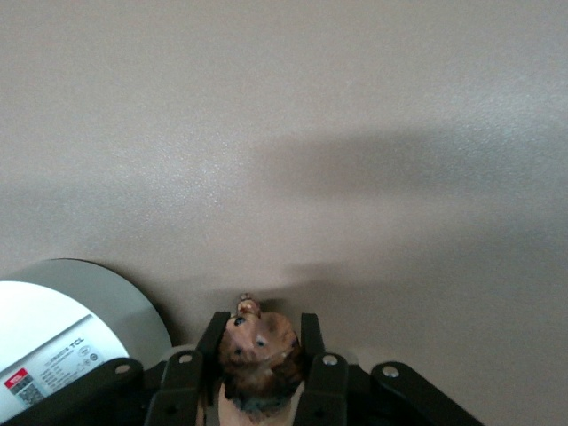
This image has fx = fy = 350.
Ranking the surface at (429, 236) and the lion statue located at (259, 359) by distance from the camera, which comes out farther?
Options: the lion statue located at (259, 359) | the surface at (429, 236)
the surface at (429, 236)

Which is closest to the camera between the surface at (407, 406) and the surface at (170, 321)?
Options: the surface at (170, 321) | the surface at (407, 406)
the surface at (407, 406)

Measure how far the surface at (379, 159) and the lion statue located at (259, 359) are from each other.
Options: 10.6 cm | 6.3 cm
10.6 cm

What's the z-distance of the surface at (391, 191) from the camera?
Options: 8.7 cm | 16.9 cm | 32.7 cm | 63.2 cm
16.9 cm

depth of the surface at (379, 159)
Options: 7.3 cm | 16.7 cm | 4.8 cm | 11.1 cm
16.7 cm

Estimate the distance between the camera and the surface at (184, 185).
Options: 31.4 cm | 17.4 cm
17.4 cm

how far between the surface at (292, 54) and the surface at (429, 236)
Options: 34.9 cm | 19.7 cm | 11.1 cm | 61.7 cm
11.1 cm

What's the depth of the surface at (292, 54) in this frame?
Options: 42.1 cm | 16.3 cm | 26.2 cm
16.3 cm

